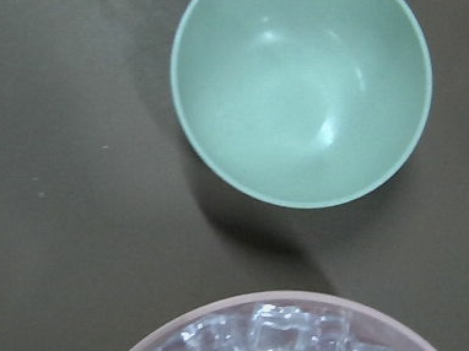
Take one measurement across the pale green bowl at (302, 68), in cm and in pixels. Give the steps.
Real size ≈ 13.6 cm
Opposite edges: (171, 77), (431, 77)
Size in the image = 431 - 171 = 260 px
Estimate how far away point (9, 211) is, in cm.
32.9
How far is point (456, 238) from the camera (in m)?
0.352
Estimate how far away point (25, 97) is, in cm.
33.2
